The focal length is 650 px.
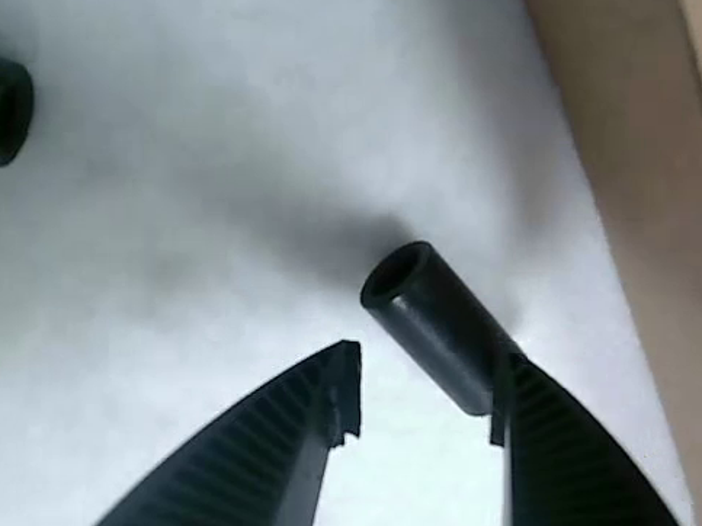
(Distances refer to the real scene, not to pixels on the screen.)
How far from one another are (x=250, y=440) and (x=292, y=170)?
0.166 feet

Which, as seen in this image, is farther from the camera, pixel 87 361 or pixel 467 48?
pixel 87 361

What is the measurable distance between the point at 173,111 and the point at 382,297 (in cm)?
5.0

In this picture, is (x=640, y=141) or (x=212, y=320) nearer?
(x=640, y=141)

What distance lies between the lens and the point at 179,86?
11.9 cm

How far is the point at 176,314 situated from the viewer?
13.5 cm

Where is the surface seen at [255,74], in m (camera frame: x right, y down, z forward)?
(-0.017, -0.033, 0.119)

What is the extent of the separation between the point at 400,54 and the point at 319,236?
0.123ft

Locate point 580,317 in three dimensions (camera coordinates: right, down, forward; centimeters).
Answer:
(5.0, 1.2, 13.9)

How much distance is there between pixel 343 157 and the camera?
12.4 centimetres

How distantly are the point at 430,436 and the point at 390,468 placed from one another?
0.040ft

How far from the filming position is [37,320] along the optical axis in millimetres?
135

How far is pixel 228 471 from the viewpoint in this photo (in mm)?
95

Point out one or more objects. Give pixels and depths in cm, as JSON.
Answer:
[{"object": "cardboard box", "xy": [678, 212], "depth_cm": 11.0}]

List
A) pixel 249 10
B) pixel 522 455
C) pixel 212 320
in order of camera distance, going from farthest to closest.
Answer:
pixel 212 320
pixel 249 10
pixel 522 455

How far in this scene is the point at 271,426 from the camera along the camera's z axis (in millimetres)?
104

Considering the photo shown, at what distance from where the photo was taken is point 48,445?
0.480ft

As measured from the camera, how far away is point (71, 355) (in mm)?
138
